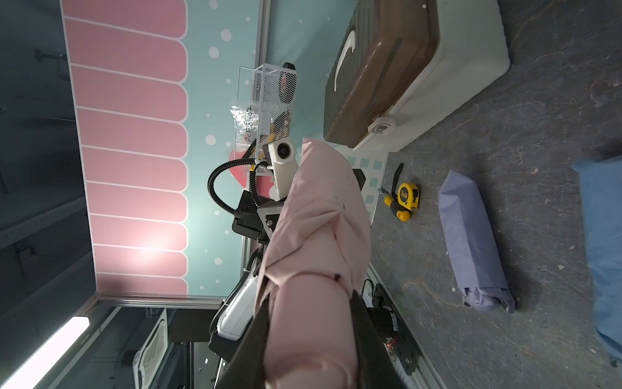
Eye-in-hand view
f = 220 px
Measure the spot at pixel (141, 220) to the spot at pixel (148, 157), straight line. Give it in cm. 20.8 cm
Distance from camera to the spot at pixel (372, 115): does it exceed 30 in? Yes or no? no
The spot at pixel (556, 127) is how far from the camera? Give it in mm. 275 mm
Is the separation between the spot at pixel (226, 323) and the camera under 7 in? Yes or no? yes
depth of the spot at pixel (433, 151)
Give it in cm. 48.3 cm
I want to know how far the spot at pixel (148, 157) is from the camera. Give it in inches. 26.8 in
